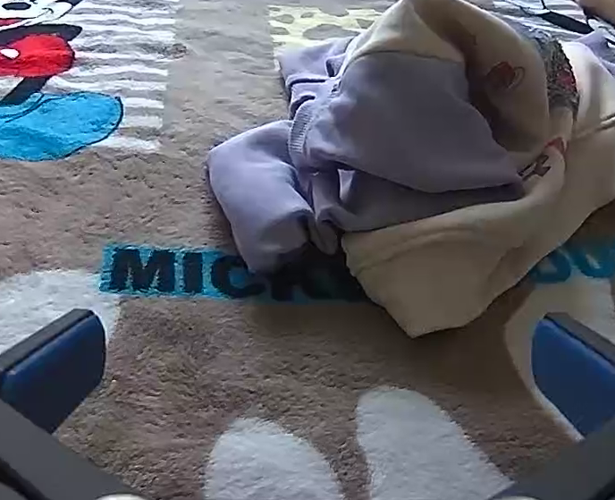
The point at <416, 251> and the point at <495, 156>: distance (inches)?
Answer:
2.8
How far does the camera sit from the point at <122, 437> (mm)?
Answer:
257
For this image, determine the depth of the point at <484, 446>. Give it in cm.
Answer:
27.1
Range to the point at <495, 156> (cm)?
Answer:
33.1
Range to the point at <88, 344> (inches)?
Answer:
5.2
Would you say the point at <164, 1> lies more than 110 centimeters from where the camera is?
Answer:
No
